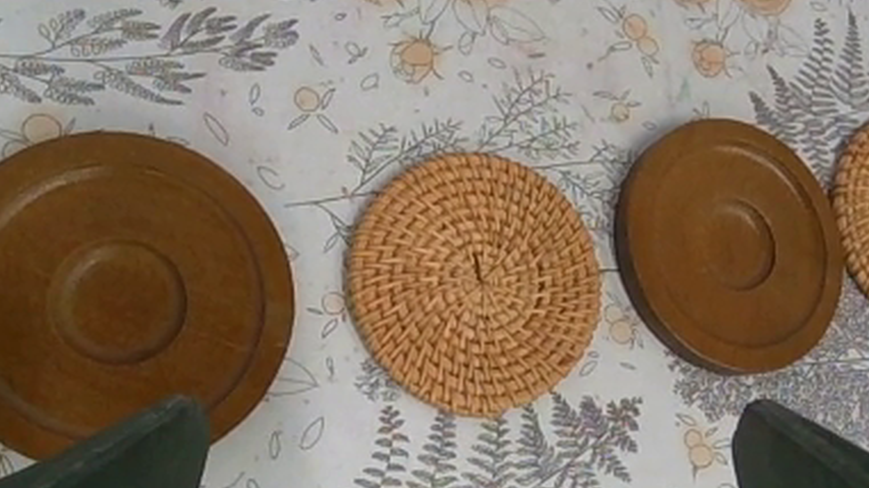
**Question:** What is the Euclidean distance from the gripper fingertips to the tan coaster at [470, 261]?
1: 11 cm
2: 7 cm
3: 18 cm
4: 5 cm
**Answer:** 3

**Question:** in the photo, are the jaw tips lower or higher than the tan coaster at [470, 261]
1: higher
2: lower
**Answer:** 2

